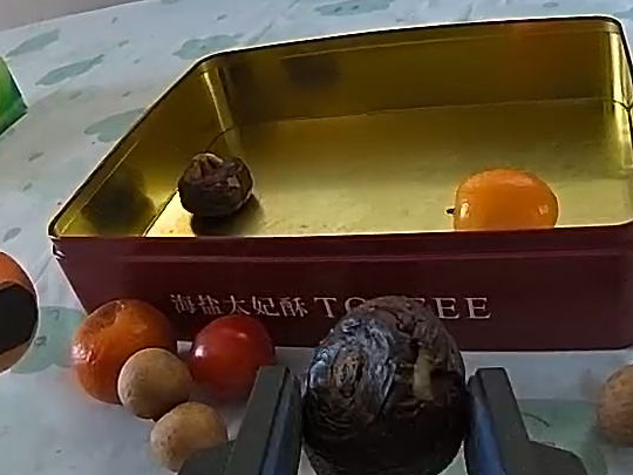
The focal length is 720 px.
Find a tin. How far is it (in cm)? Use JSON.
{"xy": [269, 265], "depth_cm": 25.2}
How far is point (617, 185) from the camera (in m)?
0.315
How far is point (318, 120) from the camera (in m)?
0.420
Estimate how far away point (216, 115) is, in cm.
42.5
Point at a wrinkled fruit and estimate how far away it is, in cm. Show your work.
Pixel: (213, 187)
Endpoints: (177, 186), (252, 186)
Size in the image = 252 - 177 = 75 px
Actual size: about 3.8 cm
Distance = focal length * actual size / size in the image = 720 * 3.8 / 75 = 36.5 cm
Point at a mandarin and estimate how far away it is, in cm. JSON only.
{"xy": [117, 336], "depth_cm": 25.3}
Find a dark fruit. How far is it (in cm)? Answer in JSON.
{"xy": [382, 406], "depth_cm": 11.2}
